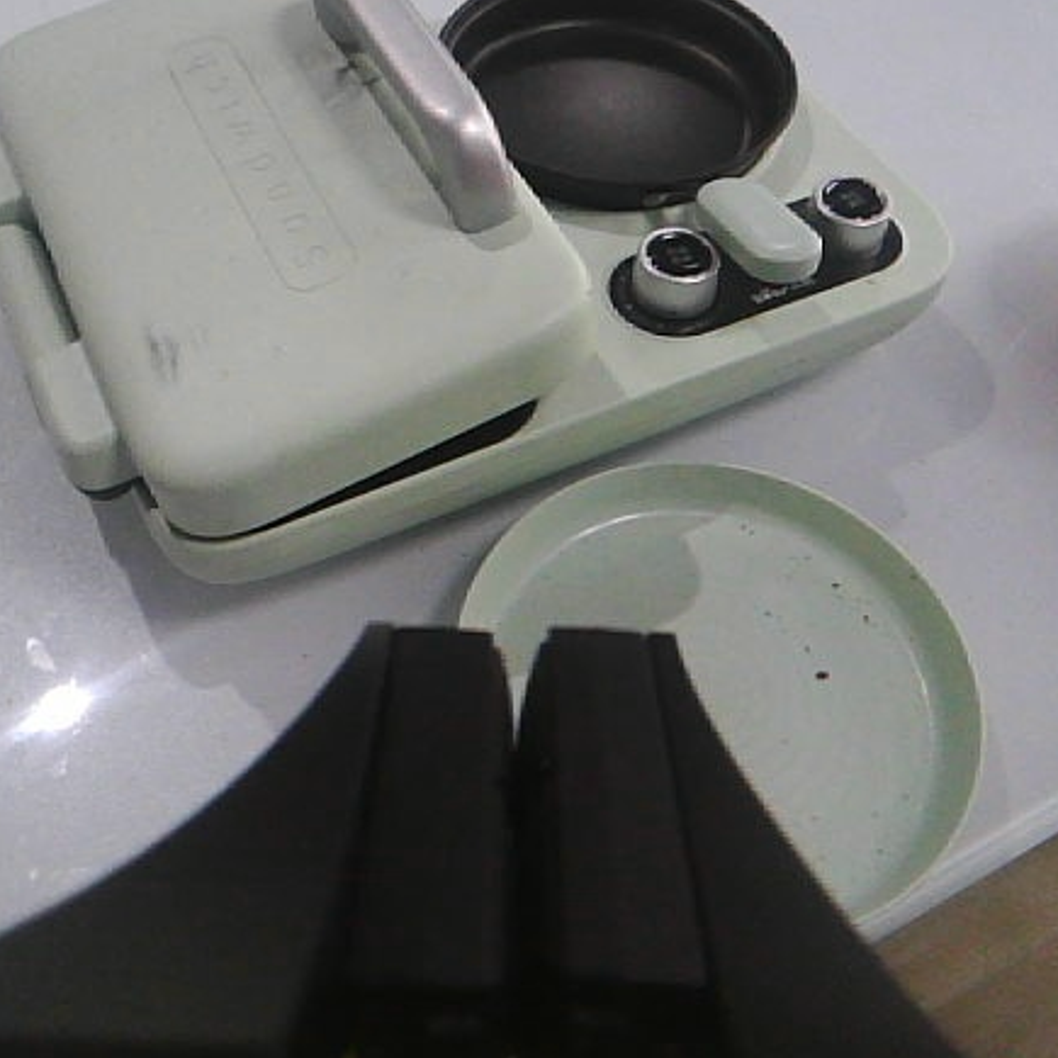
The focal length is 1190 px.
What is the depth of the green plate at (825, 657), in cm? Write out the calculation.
Actual span ≈ 18.1 cm
Edges: (541, 503), (969, 795)
Apparent span = √((969 − 541)² + (795 − 503)²) = 518 px
Distance from the camera = focal length × actual span / apparent span = 1190 × 18.1 / 518 = 41.6 cm
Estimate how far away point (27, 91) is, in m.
0.477
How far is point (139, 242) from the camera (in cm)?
42.7
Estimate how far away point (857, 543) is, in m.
0.466
